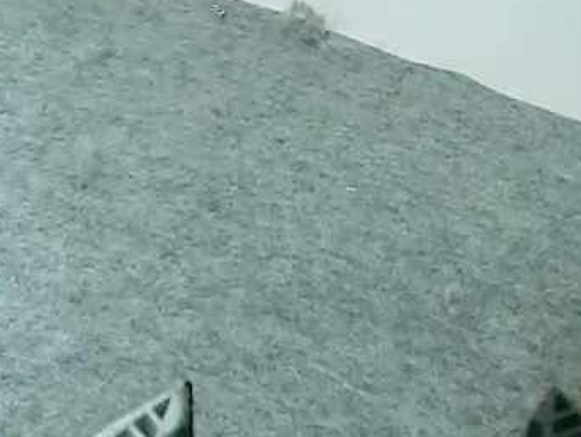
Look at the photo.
The surface at 221,33 nearer to the lens than the surface at 67,278?

no

what depth is the surface at 45,170 at
I need it in inches.

around 14.7 in

Between the surface at 143,359 and the surface at 410,250, what's closest to the camera?

the surface at 143,359

dist the surface at 45,170 to the surface at 67,278 in inches?

around 2.9 in

